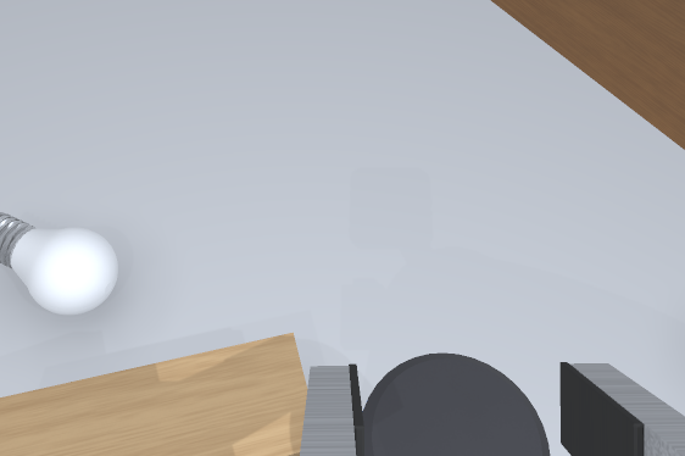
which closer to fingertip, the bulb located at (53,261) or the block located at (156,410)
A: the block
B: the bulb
A: the block

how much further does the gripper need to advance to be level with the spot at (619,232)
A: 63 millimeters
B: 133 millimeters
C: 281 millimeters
C: 281 millimeters

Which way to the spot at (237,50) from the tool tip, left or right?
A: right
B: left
B: left

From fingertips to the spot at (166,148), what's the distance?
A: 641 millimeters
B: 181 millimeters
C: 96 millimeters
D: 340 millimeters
D: 340 millimeters

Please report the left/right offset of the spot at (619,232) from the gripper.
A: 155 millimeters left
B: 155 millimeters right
B: 155 millimeters right

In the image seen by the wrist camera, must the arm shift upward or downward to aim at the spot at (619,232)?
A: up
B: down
A: up

